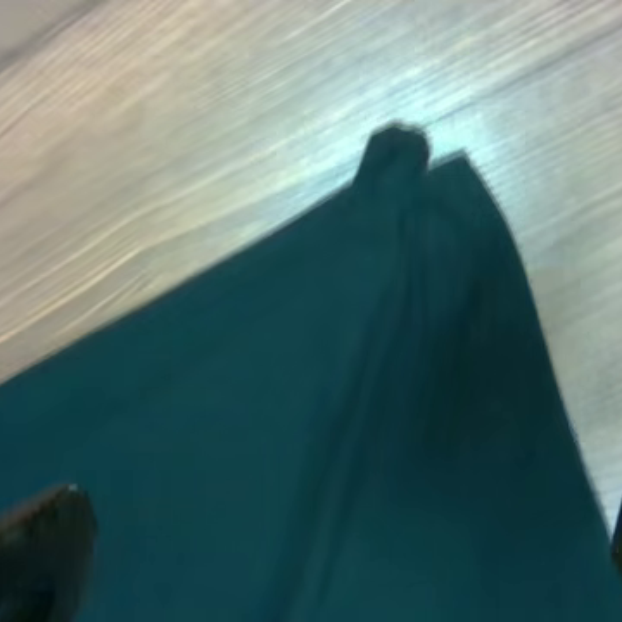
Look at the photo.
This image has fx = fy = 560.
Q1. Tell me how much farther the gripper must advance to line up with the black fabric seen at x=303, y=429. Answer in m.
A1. about 0.22 m

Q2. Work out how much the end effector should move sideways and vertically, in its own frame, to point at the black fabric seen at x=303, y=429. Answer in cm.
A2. 3 cm to the left, then 15 cm down

